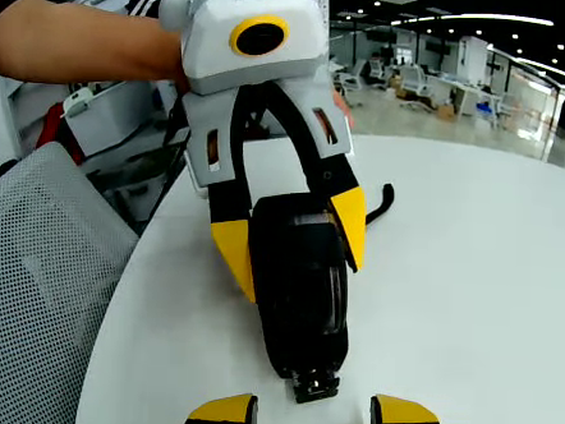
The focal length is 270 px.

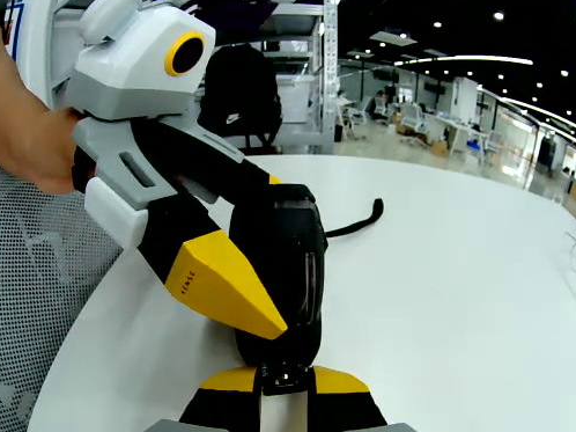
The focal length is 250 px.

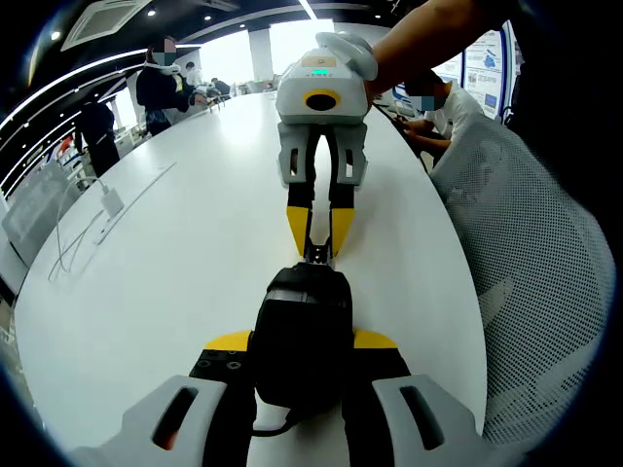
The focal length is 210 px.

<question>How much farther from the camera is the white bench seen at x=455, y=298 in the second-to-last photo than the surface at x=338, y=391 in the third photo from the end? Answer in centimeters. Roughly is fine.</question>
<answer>4 cm</answer>
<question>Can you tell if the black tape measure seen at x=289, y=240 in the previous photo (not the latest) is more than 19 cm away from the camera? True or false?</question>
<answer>false</answer>
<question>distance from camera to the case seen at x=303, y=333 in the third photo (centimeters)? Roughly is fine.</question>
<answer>about 8 cm</answer>
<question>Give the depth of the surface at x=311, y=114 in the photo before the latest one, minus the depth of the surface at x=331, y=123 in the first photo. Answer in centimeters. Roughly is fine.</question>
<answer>86 cm</answer>
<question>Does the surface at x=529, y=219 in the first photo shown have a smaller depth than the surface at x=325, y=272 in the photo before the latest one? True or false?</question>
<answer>false</answer>
